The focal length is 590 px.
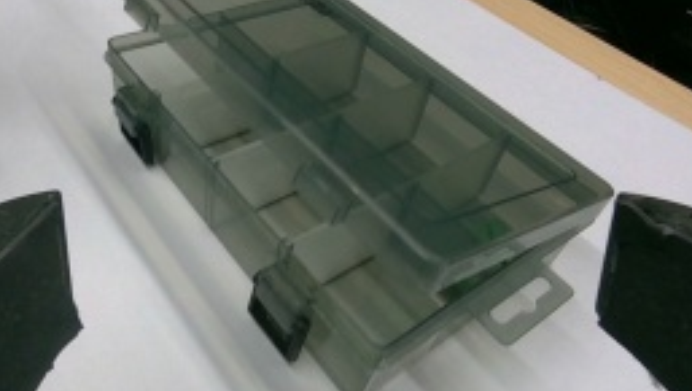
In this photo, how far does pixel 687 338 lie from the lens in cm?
8.1

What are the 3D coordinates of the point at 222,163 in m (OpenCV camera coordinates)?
(-0.049, -0.013, 0.226)

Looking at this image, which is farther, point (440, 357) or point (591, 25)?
point (591, 25)

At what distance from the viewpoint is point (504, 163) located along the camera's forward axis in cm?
27.9

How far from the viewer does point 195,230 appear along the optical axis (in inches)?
9.84

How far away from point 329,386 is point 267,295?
4.1cm

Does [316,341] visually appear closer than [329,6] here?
Yes

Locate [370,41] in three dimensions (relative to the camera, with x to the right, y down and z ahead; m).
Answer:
(0.012, -0.083, 0.316)

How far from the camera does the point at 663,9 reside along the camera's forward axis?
1727 mm

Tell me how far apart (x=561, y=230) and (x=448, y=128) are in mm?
89

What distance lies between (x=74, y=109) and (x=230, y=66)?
12.7 centimetres

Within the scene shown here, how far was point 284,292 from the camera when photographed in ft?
0.657

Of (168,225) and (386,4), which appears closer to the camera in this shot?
(168,225)

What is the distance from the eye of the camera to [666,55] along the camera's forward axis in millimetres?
1891

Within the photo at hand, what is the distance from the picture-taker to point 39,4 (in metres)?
0.350

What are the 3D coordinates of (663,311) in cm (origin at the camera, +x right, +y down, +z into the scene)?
(4.3, 1.6, 8.4)

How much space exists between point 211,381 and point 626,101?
0.326 m

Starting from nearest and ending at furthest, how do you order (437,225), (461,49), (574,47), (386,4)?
(437,225) < (461,49) < (386,4) < (574,47)

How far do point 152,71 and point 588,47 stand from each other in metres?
0.363

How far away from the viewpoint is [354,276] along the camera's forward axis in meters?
0.249

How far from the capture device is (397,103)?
0.948 ft

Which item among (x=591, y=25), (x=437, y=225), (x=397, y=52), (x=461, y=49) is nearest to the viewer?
(x=437, y=225)

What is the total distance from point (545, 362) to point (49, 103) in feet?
0.858
